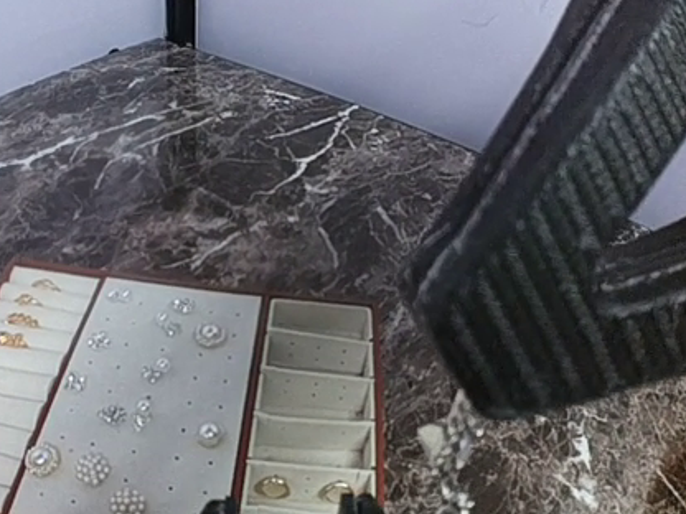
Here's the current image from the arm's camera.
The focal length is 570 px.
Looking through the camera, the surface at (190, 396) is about 0.24 metres away.
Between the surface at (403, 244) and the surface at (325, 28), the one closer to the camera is the surface at (403, 244).
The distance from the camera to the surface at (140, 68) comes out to 0.57 metres.
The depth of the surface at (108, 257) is 0.34 metres.
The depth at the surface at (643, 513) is 0.24 metres.
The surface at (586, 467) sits 0.26 metres from the camera.
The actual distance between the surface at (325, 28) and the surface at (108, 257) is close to 0.40 metres.
